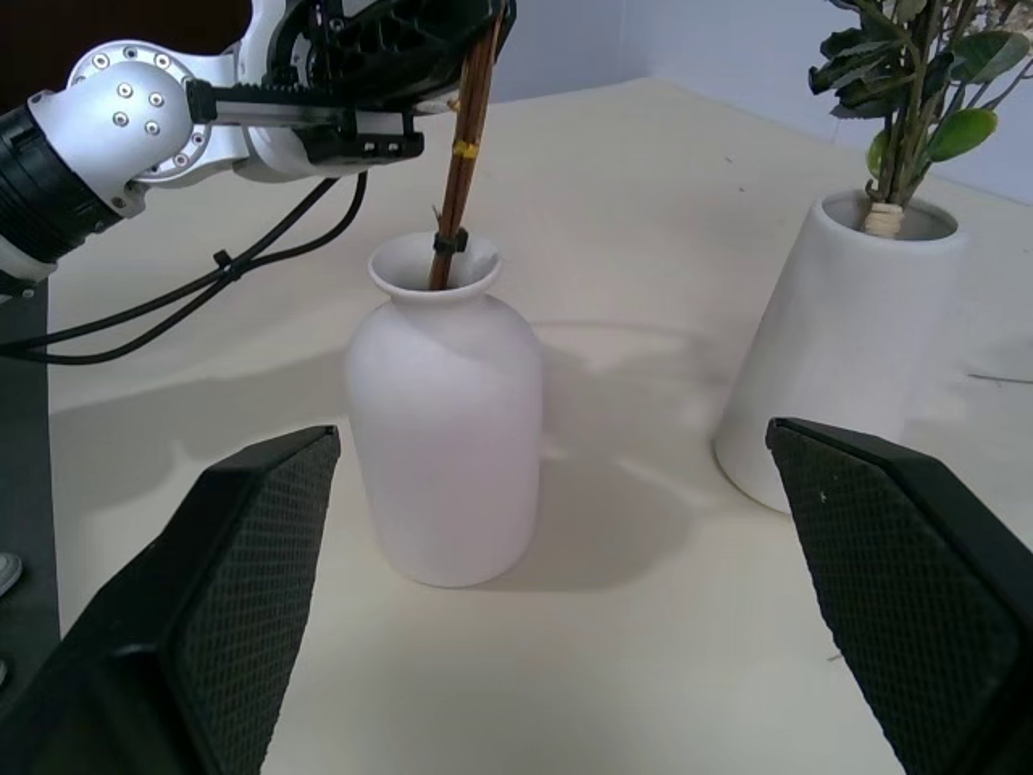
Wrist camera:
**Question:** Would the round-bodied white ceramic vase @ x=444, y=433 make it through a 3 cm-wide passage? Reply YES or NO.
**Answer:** NO

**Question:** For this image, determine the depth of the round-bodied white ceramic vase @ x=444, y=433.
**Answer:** Somewhere near 20.9 cm.

